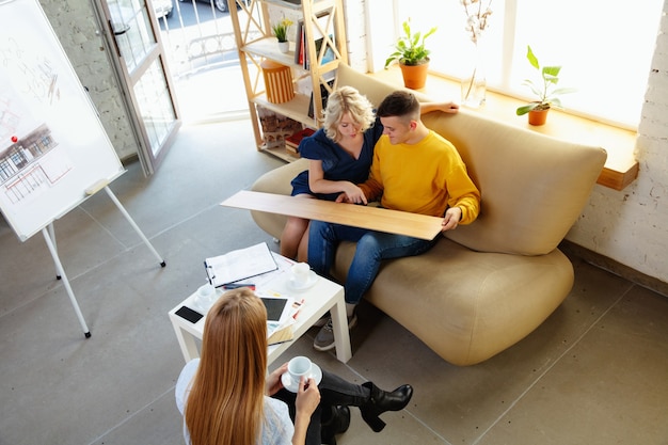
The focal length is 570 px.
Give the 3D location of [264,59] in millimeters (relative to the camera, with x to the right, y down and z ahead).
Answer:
(-504, -1178, 4121)

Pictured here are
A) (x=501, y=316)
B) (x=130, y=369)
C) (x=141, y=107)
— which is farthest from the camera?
(x=141, y=107)

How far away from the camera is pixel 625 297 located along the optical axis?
2.70 meters

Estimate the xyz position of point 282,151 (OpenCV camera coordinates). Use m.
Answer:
(-0.38, -0.53, 4.24)

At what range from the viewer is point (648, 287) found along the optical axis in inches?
108

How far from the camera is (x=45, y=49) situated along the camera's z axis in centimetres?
269

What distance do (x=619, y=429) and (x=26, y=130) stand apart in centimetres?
275

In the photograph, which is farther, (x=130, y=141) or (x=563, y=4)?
(x=130, y=141)

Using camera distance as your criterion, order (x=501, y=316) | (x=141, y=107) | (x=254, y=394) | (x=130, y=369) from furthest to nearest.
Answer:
(x=141, y=107) → (x=130, y=369) → (x=501, y=316) → (x=254, y=394)

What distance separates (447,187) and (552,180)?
0.42 meters

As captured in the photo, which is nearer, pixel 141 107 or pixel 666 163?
pixel 666 163

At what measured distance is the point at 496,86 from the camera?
10.7 feet

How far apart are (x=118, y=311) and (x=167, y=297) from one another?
0.25 m

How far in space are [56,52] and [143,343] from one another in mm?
1459

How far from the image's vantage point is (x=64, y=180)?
2.76 meters

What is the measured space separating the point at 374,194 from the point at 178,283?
1.19 metres

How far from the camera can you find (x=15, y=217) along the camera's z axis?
99.7 inches

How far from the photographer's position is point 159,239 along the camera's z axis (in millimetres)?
3482

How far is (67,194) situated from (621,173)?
8.34ft

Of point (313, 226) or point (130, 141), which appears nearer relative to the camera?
point (313, 226)

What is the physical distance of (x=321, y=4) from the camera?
11.0ft

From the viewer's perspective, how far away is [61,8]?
3.72 meters

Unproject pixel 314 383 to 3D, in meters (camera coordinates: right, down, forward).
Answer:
(-0.06, 0.51, 1.80)
